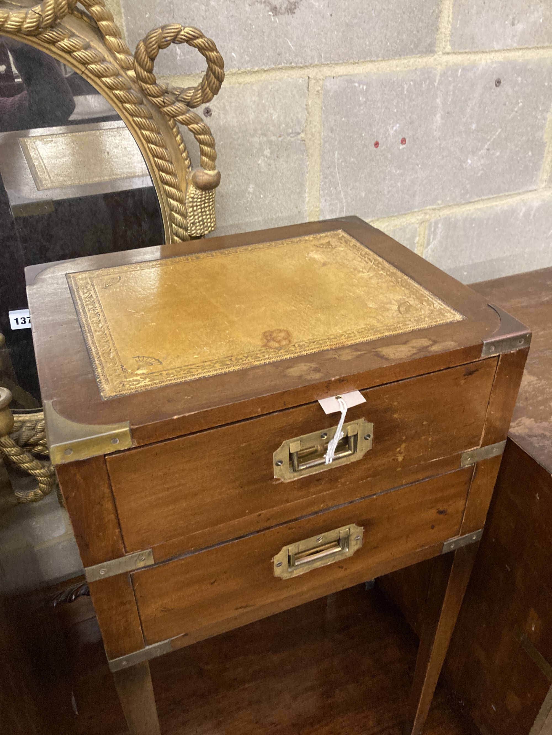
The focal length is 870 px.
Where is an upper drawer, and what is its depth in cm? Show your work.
Pixel: (244, 466)
Opposite edges: (121, 514), (486, 405)
Apparent size = sqrt((486 - 121)**2 + (514 - 405)**2) = 381 px
Physical size ~ 35.0 cm
Distance from the camera = focal length * physical size / apparent size = 870 * 35.0 / 381 = 79.9 cm
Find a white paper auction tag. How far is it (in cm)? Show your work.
Pixel: (346, 398)
Opposite edges: (321, 406), (363, 396)
Apparent size = sqrt((363 - 321)**2 + (406 - 396)**2) = 43 px
Physical size ~ 3.8 cm
Distance from the camera = focal length * physical size / apparent size = 870 * 3.8 / 43 = 76.9 cm
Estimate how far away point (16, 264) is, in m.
1.008
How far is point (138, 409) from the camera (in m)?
0.732
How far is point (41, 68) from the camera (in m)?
0.914
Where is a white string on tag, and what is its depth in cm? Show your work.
Pixel: (337, 433)
Opposite edges: (328, 464), (344, 400)
Apparent size = sqrt((344 - 328)**2 + (464 - 400)**2) = 66 px
Physical size ~ 6.0 cm
Distance from the camera = focal length * physical size / apparent size = 870 * 6.0 / 66 = 79.1 cm
